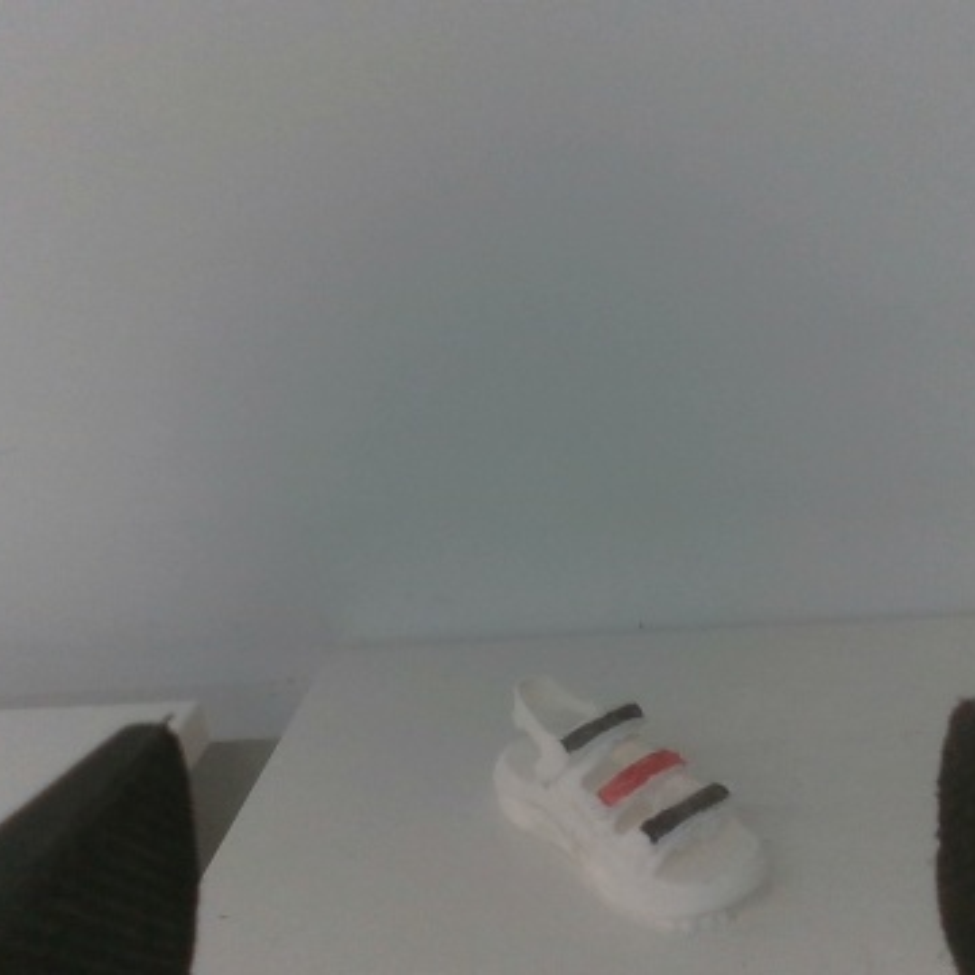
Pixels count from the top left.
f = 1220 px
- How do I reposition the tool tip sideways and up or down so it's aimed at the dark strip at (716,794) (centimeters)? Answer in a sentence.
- Translate 6.6 centimeters right and 20.2 centimeters down.
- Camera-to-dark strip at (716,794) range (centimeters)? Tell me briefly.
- Around 45.3 centimeters.
